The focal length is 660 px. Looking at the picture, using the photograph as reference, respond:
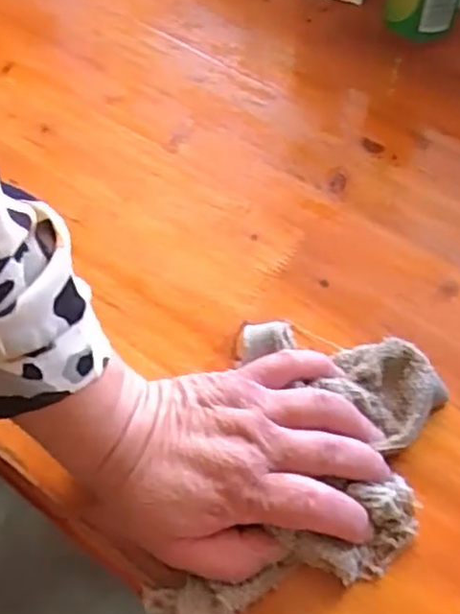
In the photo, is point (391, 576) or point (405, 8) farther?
point (405, 8)

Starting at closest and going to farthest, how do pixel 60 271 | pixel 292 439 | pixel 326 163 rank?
1. pixel 60 271
2. pixel 292 439
3. pixel 326 163

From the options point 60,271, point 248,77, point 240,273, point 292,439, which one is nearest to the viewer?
point 60,271

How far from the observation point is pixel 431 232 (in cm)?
45.5

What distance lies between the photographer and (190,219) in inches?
18.24

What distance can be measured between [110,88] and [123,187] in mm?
104

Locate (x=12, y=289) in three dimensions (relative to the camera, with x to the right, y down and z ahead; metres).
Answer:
(-0.089, -0.008, 0.283)

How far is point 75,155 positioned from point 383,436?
0.998ft

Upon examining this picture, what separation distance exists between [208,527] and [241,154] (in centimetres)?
28.4

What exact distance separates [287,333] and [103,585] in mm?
797

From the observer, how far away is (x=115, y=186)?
0.481 m

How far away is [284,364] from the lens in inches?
14.02

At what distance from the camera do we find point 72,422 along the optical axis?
31.9 centimetres

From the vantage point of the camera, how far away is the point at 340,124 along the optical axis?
0.510 meters

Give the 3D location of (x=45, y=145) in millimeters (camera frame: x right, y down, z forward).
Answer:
(-139, -123, 505)

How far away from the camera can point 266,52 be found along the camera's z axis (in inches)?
21.93

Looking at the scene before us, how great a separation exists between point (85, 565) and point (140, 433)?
801mm

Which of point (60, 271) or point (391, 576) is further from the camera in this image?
point (391, 576)

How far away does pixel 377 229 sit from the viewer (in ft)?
1.498

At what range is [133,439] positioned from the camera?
13.09 inches

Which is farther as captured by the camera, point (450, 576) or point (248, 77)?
point (248, 77)

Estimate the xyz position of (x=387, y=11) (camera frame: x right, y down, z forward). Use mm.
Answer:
(139, -261, 553)

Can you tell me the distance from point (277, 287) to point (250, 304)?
2.2cm
